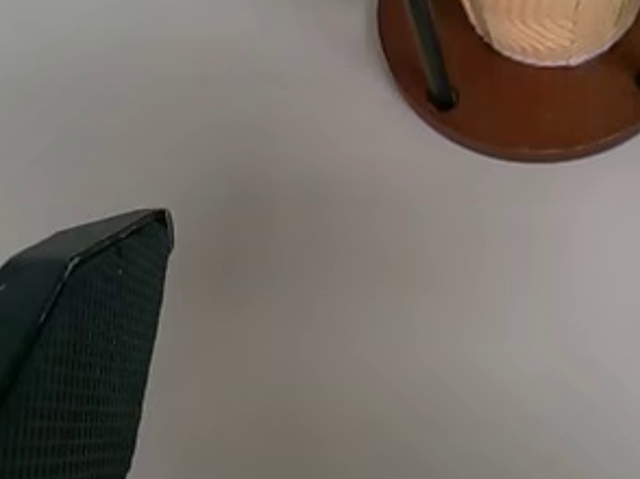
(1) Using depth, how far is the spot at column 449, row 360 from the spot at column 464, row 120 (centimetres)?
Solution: About 7.4 centimetres.
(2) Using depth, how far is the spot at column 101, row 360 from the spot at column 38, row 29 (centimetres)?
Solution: About 26.9 centimetres.
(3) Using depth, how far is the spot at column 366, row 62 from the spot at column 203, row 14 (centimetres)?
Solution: About 6.4 centimetres.
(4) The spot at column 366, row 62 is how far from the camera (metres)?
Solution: About 0.285 metres.
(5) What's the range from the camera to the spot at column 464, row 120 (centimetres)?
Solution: About 26.5 centimetres.
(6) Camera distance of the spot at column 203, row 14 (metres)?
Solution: About 0.304 metres.
